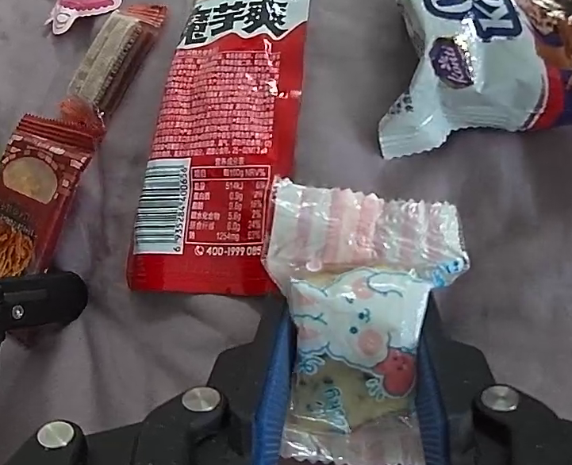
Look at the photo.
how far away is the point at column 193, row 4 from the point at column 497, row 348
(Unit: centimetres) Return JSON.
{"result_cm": 16.3}
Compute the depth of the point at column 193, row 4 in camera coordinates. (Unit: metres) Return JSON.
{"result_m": 0.178}
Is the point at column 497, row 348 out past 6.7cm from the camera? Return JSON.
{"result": true}
